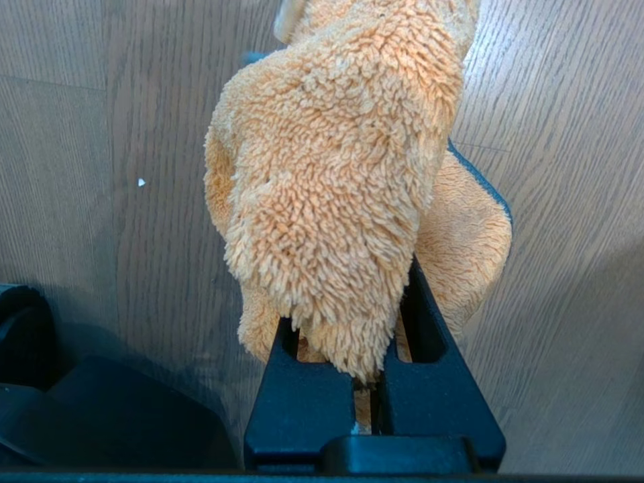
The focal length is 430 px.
(1) When you look at this photo, can you tell me which of the two, pixel (638, 72) or pixel (16, 275), is positioned farther away from the camera that took it?
Solution: pixel (16, 275)
(2) Between pixel (474, 92) and pixel (231, 341), how much farther out is the latter in millimeters? Number only.
Solution: 123
(3) Tell me which of pixel (585, 61) and pixel (37, 337) sits nearer to the lens.
Solution: pixel (585, 61)
(4) Find the distance between pixel (11, 255) and the camera. Measure in millimeters. Number only.
Solution: 461
(5) Distance between pixel (474, 92) and pixel (16, 275) please
Measure in millimeters. Number only.
Solution: 517
(6) Distance, pixel (37, 337) to pixel (638, 72) in millimeters? Number only.
Solution: 642
